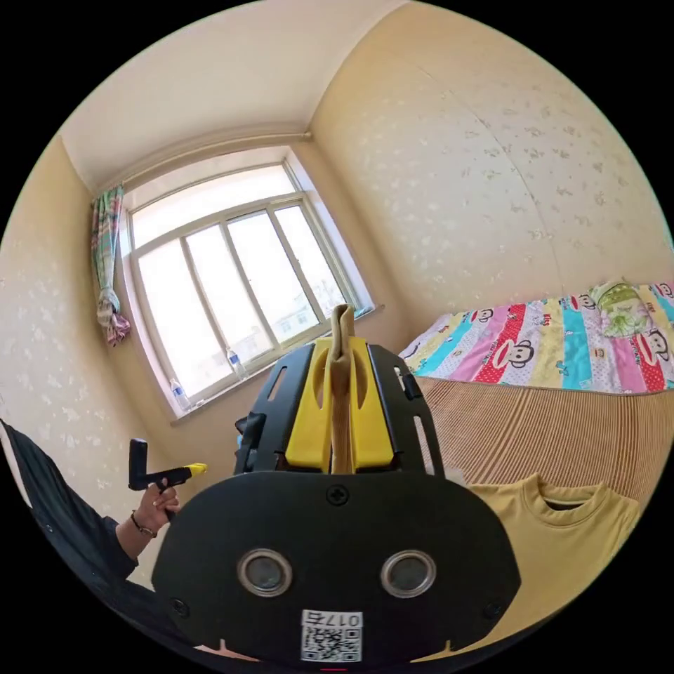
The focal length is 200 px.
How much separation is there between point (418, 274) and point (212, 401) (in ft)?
6.724

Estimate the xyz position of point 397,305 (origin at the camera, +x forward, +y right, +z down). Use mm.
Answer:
(1938, 621, -398)

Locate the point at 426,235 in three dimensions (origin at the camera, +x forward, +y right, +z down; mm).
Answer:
(1371, 737, -890)

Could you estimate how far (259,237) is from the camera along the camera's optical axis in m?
1.648

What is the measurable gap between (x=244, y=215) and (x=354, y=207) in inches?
44.39

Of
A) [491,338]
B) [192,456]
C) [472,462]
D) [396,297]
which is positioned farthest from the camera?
[396,297]

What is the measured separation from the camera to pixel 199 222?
1.386 meters

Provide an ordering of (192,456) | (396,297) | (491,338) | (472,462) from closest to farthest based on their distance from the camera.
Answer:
(472,462) < (491,338) < (192,456) < (396,297)

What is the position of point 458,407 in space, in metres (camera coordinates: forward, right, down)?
(0.618, 0.443, 0.228)

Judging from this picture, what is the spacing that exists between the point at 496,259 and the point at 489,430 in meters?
1.200

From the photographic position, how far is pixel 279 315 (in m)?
1.705

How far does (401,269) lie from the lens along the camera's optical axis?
1763 mm

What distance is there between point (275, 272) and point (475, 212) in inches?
66.88

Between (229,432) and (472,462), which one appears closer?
(472,462)

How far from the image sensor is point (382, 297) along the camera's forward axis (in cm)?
189.0

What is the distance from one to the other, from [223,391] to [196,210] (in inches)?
68.68

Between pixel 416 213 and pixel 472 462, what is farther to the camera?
pixel 416 213

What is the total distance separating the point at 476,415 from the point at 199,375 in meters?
1.806

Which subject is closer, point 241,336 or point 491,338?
point 491,338

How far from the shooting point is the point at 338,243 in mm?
1821

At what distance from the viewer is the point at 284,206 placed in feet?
5.748

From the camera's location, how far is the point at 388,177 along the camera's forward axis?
4.297 feet

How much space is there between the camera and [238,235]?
156.5 cm
